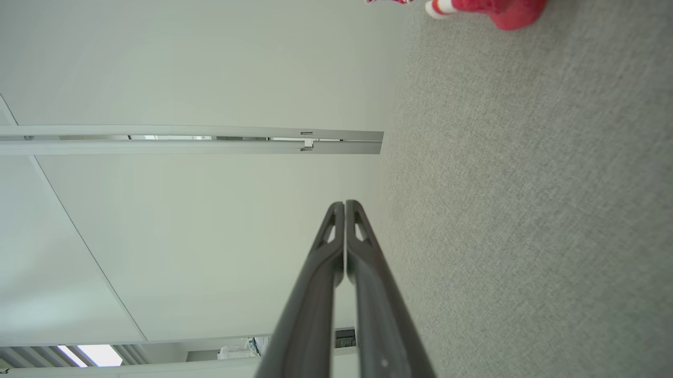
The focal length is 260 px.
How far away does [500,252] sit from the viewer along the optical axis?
17.6 cm

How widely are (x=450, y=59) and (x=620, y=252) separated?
0.20 metres

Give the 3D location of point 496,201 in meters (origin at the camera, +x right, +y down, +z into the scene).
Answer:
(0.113, 0.010, 0.181)

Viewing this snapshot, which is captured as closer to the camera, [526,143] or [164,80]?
[526,143]

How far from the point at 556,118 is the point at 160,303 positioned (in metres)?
1.21

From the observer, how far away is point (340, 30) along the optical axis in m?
0.59

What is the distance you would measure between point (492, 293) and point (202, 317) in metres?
1.13

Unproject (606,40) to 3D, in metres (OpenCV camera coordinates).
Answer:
(0.124, -0.067, 0.112)

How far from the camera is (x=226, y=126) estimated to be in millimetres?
669

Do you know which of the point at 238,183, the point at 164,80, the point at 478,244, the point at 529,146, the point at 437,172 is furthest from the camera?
the point at 238,183

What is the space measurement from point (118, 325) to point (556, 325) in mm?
1368

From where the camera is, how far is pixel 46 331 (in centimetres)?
97.3

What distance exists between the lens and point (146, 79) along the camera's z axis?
592 millimetres

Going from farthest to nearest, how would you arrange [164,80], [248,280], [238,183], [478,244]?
[248,280] > [238,183] > [164,80] > [478,244]

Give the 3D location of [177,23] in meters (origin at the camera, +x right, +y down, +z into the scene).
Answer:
(-0.334, -0.349, 0.547)

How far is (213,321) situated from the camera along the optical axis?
1028mm

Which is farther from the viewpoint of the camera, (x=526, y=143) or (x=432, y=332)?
(x=432, y=332)

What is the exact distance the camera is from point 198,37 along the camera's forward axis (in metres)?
0.56

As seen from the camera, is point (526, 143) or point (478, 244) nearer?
point (526, 143)

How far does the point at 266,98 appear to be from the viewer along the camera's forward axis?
2.123ft

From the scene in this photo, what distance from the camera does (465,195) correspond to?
0.22 m

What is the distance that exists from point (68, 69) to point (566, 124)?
2.848 ft

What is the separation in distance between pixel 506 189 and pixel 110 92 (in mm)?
798
